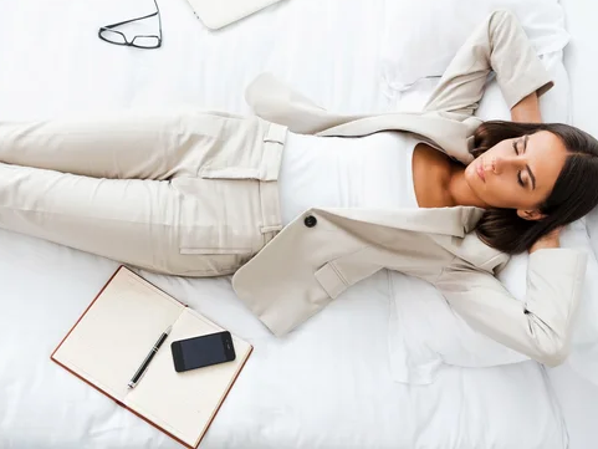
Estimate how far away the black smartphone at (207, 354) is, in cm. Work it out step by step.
Opposite edges: (172, 358), (233, 345)
True span across the view ≈ 13.3 cm
Span in the image = √((233 - 172)² + (358 - 345)²) = 62 px
Focal length ≈ 590 px
Depth = focal length · true span / span in the image = 590 · 13.3 / 62 = 126.6 cm
